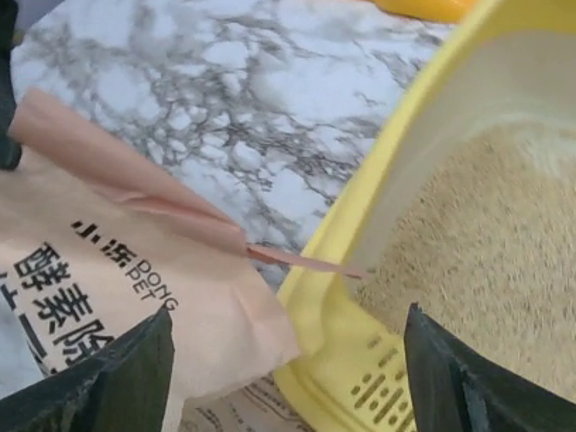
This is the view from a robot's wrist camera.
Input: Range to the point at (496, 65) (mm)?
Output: approximately 449 mm
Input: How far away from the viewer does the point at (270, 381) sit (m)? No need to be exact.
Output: approximately 0.34 m
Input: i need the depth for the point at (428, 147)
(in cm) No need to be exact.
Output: approximately 45 cm
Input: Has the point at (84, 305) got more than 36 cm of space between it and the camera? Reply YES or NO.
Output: NO
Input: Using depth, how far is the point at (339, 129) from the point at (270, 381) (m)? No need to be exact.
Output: approximately 0.27 m
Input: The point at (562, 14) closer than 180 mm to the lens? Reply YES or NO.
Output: NO
